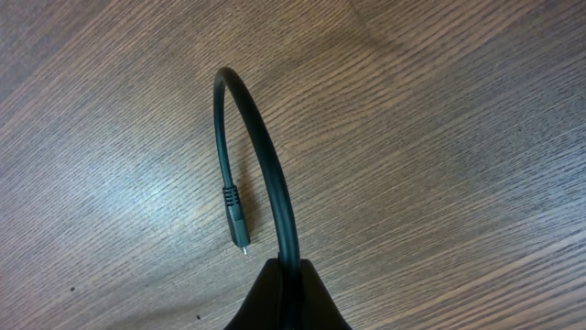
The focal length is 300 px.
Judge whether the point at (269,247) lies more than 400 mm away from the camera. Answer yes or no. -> no
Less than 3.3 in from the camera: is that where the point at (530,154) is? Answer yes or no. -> no
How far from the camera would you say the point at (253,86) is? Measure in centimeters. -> 18.3 cm
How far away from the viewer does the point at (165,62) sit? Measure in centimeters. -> 18.9 cm
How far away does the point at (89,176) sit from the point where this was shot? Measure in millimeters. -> 212 mm
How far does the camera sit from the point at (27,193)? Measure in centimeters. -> 22.3 cm
